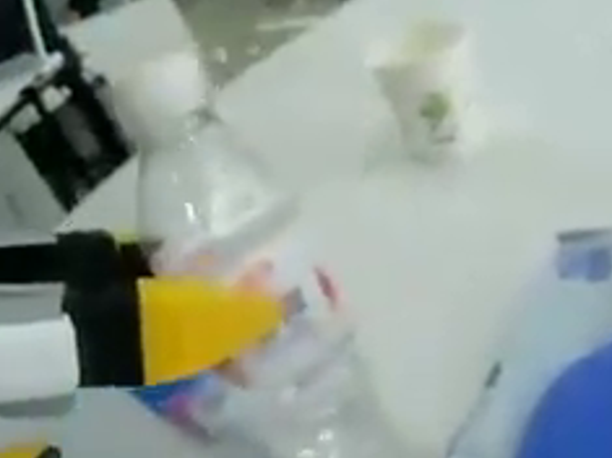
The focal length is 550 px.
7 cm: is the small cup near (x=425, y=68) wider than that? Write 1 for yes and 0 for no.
0
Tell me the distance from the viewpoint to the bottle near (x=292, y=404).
around 19.0 cm
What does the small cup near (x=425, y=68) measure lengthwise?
around 9.6 cm
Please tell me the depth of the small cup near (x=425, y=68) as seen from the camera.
around 34.0 cm
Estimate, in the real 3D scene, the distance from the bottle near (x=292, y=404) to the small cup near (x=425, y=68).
around 22.9 cm
